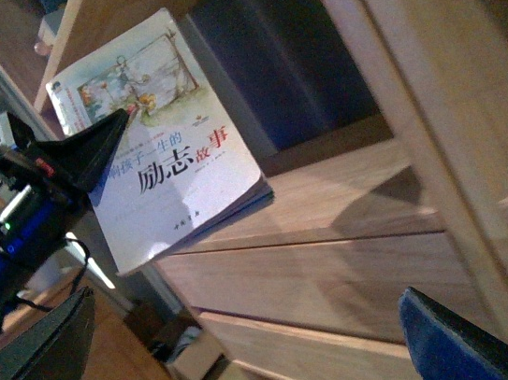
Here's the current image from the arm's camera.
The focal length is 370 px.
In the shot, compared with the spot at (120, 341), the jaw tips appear higher.
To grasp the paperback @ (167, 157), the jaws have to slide left.
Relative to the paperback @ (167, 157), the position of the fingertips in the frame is lower.
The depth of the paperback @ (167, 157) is 11 inches.
